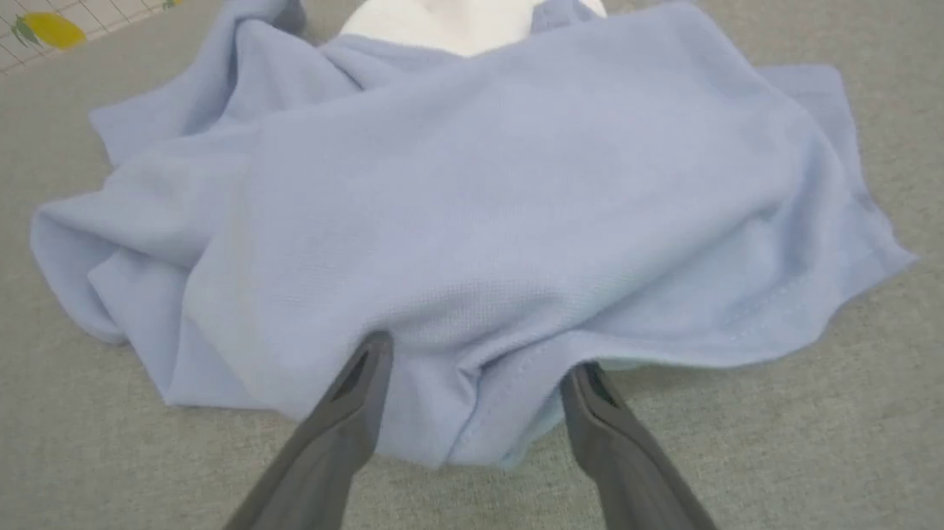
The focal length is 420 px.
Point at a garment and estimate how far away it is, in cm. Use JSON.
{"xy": [491, 224], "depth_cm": 12.0}
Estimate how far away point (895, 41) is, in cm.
17.9
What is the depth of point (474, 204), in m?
0.12
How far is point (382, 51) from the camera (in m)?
0.19
